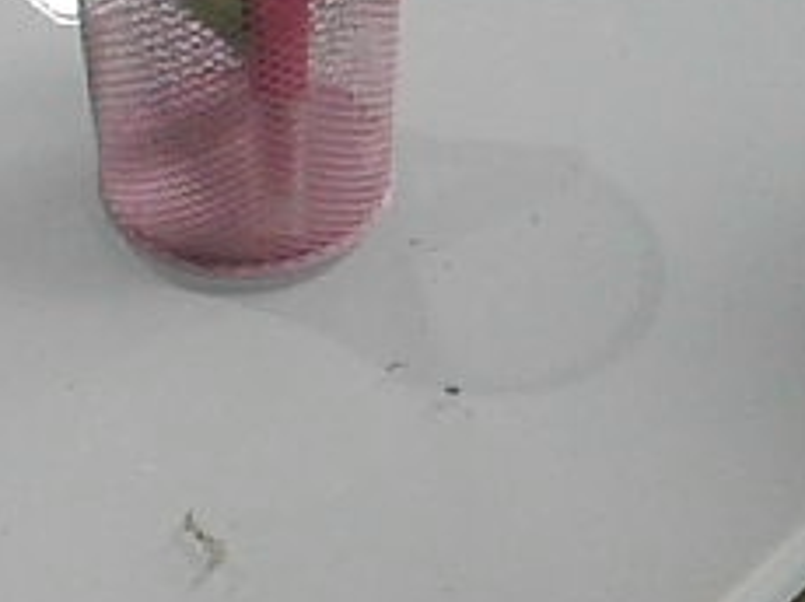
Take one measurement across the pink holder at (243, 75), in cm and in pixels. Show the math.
Real span ≈ 7.5 cm
Edge pixels: (82, 14), (397, 14)
Apparent span = 397 - 82 = 315 px
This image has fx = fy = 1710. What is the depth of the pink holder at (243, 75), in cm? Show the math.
Distance = focal length * real span / apparent span = 1710 * 7.5 / 315 = 40.7 cm
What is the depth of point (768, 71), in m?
0.490
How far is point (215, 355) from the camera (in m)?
0.433
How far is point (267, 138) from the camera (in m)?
0.414
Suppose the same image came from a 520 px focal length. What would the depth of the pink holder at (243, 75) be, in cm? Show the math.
Distance = focal length * real span / apparent span = 520 * 7.5 / 315 = 12.4 cm
